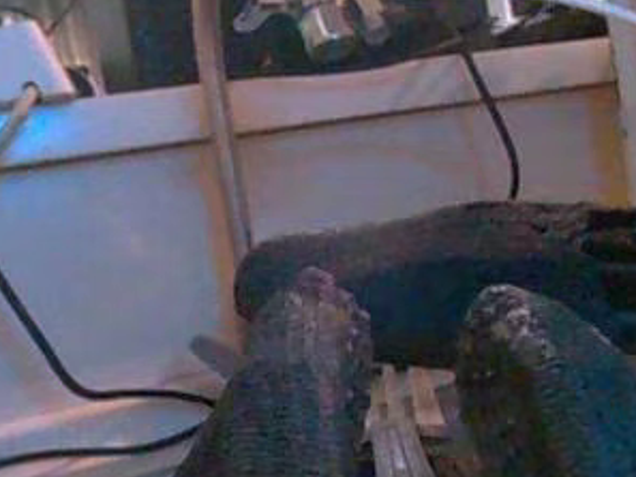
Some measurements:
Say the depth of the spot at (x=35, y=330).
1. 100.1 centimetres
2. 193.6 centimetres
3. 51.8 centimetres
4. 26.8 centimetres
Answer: 3.
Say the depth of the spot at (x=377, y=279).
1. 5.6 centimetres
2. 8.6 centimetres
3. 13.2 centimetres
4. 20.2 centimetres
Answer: 3.
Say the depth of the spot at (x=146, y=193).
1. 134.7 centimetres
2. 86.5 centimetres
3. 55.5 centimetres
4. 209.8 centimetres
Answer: 3.
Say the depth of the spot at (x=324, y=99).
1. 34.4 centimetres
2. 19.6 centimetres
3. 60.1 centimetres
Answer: 3.
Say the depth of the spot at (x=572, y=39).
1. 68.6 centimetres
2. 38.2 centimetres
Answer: 1.
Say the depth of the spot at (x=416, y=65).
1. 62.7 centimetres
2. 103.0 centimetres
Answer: 1.
